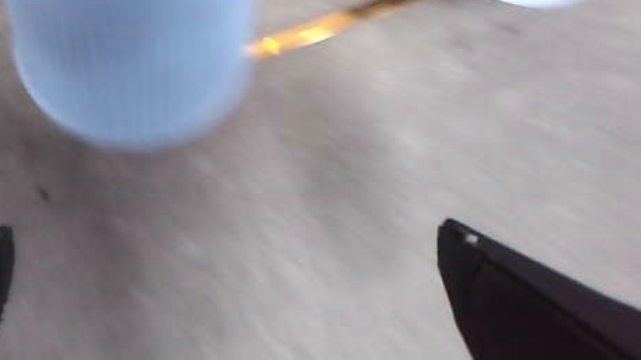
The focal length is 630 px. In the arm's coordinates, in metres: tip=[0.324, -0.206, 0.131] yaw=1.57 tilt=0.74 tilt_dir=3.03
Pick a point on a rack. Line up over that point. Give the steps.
Rack: pixel (314, 32)
Going straight down, the gripper lands at: (197, 300)
Offset right in the image ~ 0.050 m
Offset up in the image ~ 0.116 m
Image right, in the arm's axes = (cos(yaw), sin(yaw)) = (cos(1.57), sin(1.57)) = (0.001, 1.000)
Image up, in the arm's axes = (-sin(yaw), cos(yaw)) = (-1.000, 0.001)
Move = offset right * image right + offset up * image up = 0.050 * (0.001, 1.000) + 0.116 * (-1.000, 0.001) = (-0.116, 0.050) m
New position = tip + move = (0.324, -0.206) + (-0.116, 0.050) = (0.208, -0.156) m
Length of the move = sqrt((-0.116)**2 + 0.050**2) = 0.126 m
Lined up before moving (within 0.02 m)? 0.126 >= 0.02, so no
